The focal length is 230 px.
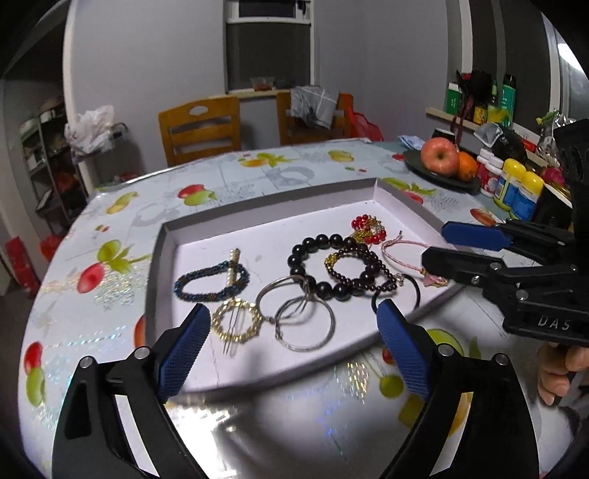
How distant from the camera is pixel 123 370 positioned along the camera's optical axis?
0.053 m

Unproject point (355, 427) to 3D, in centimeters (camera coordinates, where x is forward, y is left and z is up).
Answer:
(10.7, -3.9, -11.9)

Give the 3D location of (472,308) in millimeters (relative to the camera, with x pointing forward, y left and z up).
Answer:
(170, -180, -66)

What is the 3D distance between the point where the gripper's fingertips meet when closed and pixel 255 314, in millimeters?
60

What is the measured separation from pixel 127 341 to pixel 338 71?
5.003ft

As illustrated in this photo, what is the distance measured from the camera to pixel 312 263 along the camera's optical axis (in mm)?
226

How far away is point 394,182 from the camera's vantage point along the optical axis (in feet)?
1.281

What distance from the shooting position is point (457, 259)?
10.3 centimetres

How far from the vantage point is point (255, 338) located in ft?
0.531

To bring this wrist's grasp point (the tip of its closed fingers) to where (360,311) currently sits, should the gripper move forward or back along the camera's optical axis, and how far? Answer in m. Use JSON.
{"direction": "forward", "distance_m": 0.050}

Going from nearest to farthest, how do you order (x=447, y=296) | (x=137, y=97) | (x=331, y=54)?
(x=447, y=296)
(x=137, y=97)
(x=331, y=54)

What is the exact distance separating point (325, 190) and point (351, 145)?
1.191ft

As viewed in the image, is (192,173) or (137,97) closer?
(192,173)

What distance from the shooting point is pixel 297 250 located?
0.735 ft

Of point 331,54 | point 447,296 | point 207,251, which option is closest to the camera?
point 447,296

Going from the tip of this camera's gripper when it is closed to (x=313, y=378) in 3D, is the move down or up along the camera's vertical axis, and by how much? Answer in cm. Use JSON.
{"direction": "down", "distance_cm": 5.9}

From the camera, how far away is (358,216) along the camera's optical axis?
0.890 ft

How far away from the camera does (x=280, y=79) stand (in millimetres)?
1056

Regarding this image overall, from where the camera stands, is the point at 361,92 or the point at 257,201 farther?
the point at 361,92

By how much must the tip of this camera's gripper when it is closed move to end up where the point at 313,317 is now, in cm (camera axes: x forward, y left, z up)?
(4.7, -1.6, -2.5)

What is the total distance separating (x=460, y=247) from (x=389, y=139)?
1.215 meters

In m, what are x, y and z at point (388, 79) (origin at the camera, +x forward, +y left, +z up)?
(0.977, -0.542, 0.947)

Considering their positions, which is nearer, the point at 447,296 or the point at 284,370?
the point at 284,370

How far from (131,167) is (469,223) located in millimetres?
1466

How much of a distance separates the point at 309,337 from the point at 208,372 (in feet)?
0.265

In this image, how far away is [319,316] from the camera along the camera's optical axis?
0.178 m

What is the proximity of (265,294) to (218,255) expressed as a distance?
77 mm
